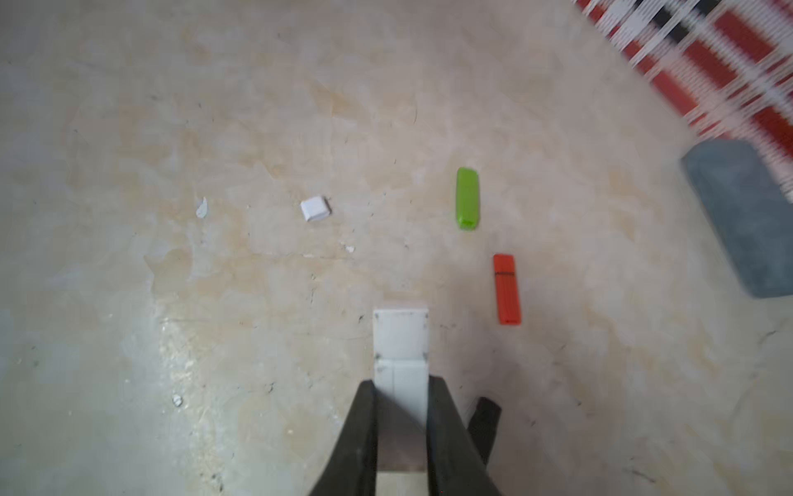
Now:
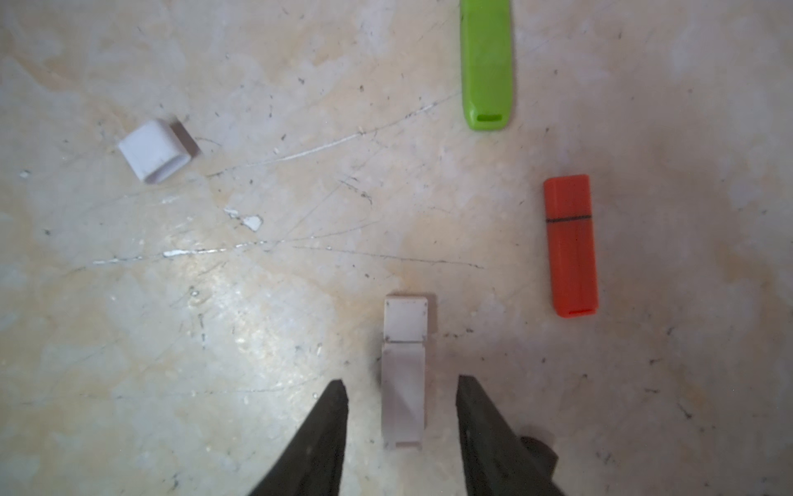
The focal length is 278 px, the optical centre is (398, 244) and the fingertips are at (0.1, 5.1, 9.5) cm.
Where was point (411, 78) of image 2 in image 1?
[434, 201]
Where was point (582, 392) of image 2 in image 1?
[515, 374]
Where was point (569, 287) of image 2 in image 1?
[505, 307]
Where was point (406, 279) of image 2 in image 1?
[422, 291]
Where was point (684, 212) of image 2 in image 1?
[563, 284]
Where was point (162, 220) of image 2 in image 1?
[306, 239]
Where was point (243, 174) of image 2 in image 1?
[350, 226]
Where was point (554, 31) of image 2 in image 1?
[498, 195]
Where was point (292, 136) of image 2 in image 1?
[376, 214]
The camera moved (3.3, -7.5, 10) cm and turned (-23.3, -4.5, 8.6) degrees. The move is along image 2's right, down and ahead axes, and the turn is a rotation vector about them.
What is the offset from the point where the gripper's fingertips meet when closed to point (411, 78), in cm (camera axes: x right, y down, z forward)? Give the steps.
Same point in image 1: (434, 201)
Lens distortion: small
With the camera's turn undone = (434, 201) rotated by (23.3, 4.5, -8.6) degrees = (447, 60)
Shift in x = 447 - 411 = 36 px
Pixels from centre = 447 - 398 = 49 px
Depth = (focal length * move right - pixels from centre * move ahead) / shift = (278 * 3.3 - 49 * 10) / 36 = (917.4 - 490) / 36 = 427.4 / 36 = 11.9 cm
Right of the camera ~ 0.5 cm
Down from the camera ~ -6.6 cm
From the fingertips = (right, down, depth) - fingertips = (0.5, -6.6, 11.9) - (0.1, 5.1, 9.5) = (0.4, -11.7, 2.4) cm
Between the fingers? no
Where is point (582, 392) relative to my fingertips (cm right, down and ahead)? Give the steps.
Same point in image 1: (515, 374)
Lens distortion: small
With the camera's turn undone = (515, 374) rotated by (23.3, 4.5, -8.6) degrees = (540, 236)
Shift in y = 236 - 392 = -156 px
Pixels from centre = 236 - 244 = -8 px
Depth = (focal length * move down - pixels from centre * move ahead) / shift = (278 * (-7.5) - (-8) * 10) / (-156) = (-2085 - (-80)) / (-156) = -2005 / (-156) = 12.9 cm
Right of the camera ~ 8.6 cm
Down from the camera ~ 6.5 cm
From the fingertips = (right, down, depth) - fingertips = (8.6, 6.5, 12.9) - (0.1, 5.1, 9.5) = (8.5, 1.4, 3.4) cm
Between the fingers? no
